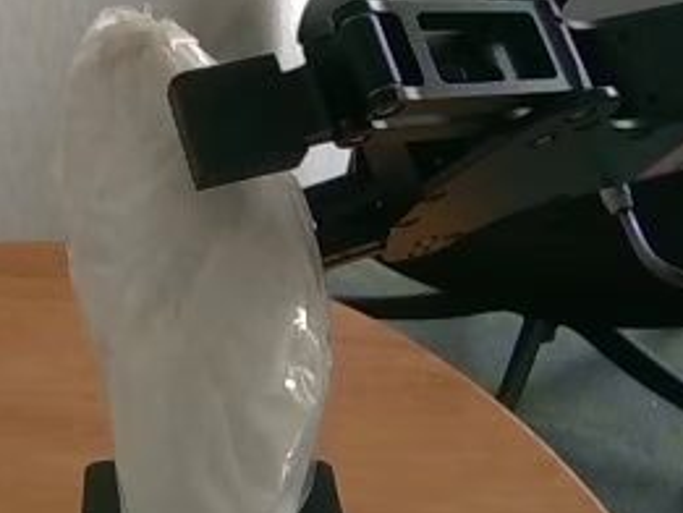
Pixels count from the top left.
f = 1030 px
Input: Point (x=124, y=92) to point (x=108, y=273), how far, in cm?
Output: Straight line: 3.4 centimetres.
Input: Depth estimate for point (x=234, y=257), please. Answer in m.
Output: I'd say 0.167 metres.
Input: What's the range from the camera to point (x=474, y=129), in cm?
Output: 18.9 centimetres, roughly.
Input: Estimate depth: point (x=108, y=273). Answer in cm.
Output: I'd say 16.5 centimetres.
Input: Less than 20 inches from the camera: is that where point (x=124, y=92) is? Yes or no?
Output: yes
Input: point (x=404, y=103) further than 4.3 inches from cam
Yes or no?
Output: yes
